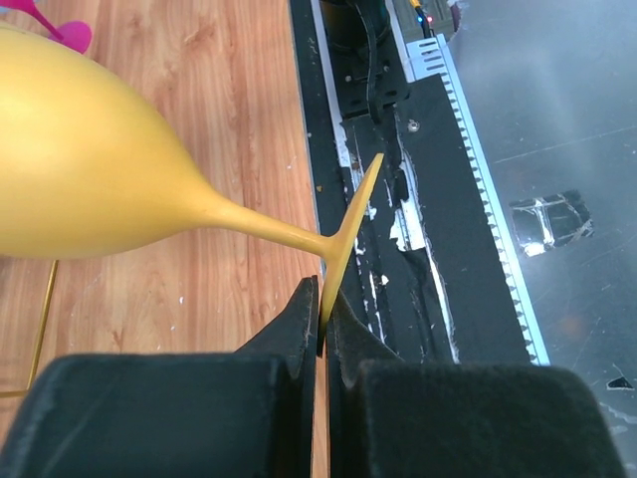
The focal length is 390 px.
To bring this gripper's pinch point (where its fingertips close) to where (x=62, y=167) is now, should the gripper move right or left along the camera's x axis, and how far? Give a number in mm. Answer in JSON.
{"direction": "left", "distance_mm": 78}

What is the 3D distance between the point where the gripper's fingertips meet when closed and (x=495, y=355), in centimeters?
20.5

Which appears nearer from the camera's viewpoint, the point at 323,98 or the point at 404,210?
the point at 404,210

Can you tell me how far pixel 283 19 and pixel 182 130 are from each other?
0.18m

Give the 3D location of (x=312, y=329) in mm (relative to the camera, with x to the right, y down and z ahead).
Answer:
(-3, 21, 96)

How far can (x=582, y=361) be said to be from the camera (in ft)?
0.92

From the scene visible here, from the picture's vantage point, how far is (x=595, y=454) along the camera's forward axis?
30 mm

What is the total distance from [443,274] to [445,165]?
0.10m

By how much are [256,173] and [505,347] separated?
0.27 m

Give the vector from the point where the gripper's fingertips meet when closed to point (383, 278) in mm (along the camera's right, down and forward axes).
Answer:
(51, 12, 183)

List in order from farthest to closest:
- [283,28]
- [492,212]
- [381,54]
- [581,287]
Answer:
1. [283,28]
2. [381,54]
3. [492,212]
4. [581,287]

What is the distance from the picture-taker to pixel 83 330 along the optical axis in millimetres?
375

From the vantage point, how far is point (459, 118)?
362 millimetres

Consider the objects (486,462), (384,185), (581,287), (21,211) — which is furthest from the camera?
(384,185)

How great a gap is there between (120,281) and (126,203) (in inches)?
11.69

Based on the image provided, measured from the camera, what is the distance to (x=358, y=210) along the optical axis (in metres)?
0.14

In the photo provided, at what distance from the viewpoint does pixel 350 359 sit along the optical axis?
0.246 feet

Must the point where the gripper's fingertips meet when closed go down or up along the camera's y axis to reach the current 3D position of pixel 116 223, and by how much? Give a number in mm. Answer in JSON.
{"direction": "up", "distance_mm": 25}

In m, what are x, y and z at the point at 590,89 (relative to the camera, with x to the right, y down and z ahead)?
(0.239, -0.138, 0.345)

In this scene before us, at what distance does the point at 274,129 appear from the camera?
0.40m

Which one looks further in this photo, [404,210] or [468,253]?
[404,210]

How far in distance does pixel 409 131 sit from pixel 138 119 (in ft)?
0.92

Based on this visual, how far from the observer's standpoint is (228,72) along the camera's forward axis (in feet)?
1.44

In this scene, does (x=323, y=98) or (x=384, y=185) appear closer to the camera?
(x=384, y=185)

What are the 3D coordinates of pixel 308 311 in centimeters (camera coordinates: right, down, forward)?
(-0.5, 1.9, 10.8)

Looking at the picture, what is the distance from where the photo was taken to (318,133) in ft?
1.30

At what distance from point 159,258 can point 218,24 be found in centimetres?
29.5
